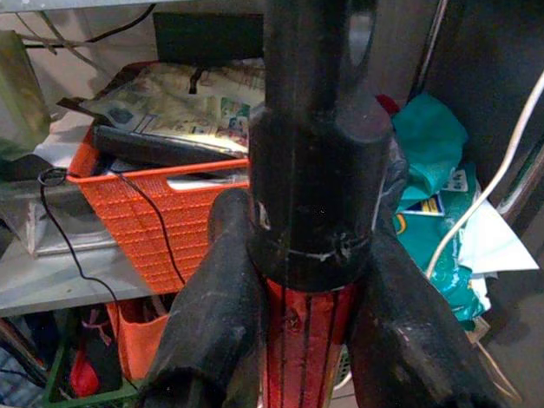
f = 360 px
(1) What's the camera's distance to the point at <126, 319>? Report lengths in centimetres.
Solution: Approximately 56.0 centimetres.
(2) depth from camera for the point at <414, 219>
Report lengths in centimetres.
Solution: Approximately 55.8 centimetres.
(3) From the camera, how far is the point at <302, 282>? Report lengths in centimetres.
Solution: Approximately 6.3 centimetres.
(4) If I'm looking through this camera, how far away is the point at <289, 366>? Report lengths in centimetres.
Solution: Approximately 8.3 centimetres.
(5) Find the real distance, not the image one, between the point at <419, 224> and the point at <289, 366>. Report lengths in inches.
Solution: Approximately 20.4 inches.
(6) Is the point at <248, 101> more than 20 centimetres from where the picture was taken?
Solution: Yes.
